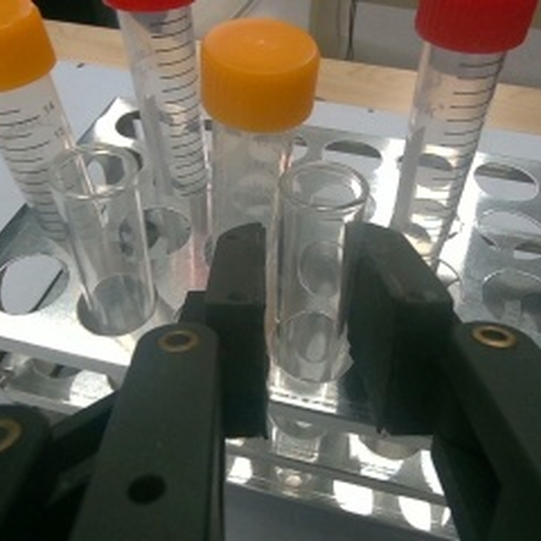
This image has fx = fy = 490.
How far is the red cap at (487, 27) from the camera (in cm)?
8.9
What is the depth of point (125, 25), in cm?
10.8
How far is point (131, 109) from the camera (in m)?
0.170
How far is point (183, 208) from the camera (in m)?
0.136
